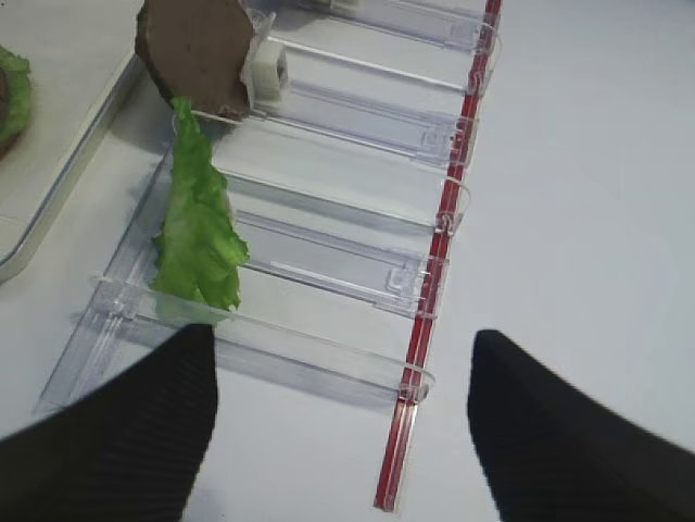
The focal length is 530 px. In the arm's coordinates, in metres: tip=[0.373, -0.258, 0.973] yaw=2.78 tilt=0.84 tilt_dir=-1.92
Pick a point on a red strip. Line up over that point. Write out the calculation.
Red strip: pixel (406, 408)
Where the gripper would land: (351, 440)
Gap right in the picture ≈ 0.030 m
Gap up in the picture ≈ 0.017 m
Picture right, in the arm's axes = (cos(yaw), sin(yaw)) = (cos(2.78), sin(2.78)) = (-0.935, 0.354)
Picture up, in the arm's axes = (-sin(yaw), cos(yaw)) = (-0.354, -0.935)
Move = gap right × picture right + gap up × picture up = 0.030 × (-0.935, 0.354) + 0.017 × (-0.354, -0.935) = (-0.034, -0.005) m
Goal = tip + move = (0.373, -0.258) + (-0.034, -0.005) = (0.339, -0.263) m
Distance to move = √((-0.034)² + (-0.005)²) = 0.034 m
Lined up before moving (within 0.02 m)? 0.034 ≥ 0.02, so no
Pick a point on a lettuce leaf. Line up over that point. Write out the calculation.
Lettuce leaf: pixel (15, 67)
Where the gripper would land: (351, 440)
Gap right in the picture ≈ -0.213 m
Gap up in the picture ≈ 0.217 m
Picture right, in the arm's axes = (cos(yaw), sin(yaw)) = (cos(2.78), sin(2.78)) = (-0.935, 0.354)
Picture up, in the arm's axes = (-sin(yaw), cos(yaw)) = (-0.354, -0.935)
Move = gap right × picture right + gap up × picture up = -0.213 × (-0.935, 0.354) + 0.217 × (-0.354, -0.935) = (0.122, -0.278) m
Goal = tip + move = (0.373, -0.258) + (0.122, -0.278) = (0.495, -0.536) m
Distance to move = √(0.122² + (-0.278)²) = 0.304 m
Lined up before moving (within 0.02 m)? 0.304 ≥ 0.02, so no
